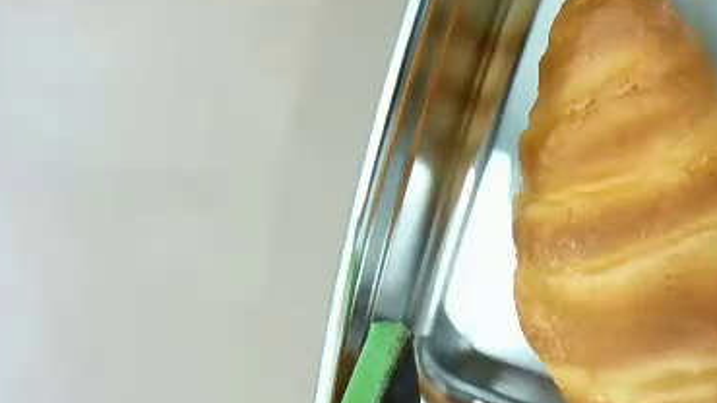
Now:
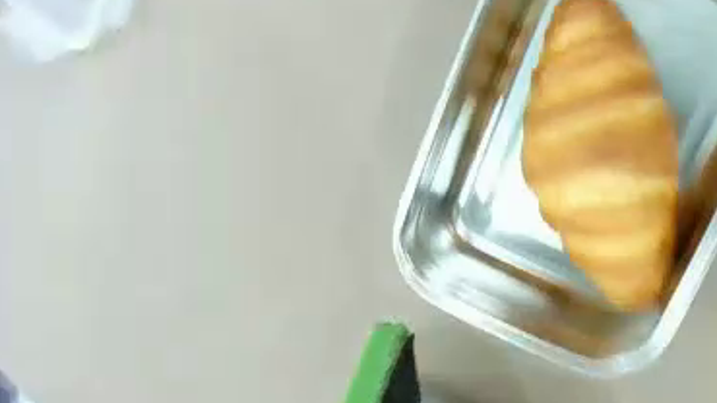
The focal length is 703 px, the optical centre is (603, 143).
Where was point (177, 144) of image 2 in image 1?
[33, 233]
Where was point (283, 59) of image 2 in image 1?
[130, 113]
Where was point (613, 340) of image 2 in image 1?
out of view
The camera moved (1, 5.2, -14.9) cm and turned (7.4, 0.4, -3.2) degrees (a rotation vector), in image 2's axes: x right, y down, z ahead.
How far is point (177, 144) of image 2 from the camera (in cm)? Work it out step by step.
Match in image 1: (33, 233)
Lens distortion: too large to triangulate
Depth by eye ≈ 36.3 cm
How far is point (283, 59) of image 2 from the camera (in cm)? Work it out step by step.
Match in image 1: (130, 113)
Lens distortion: too large to triangulate
Depth by eye ≈ 34.6 cm
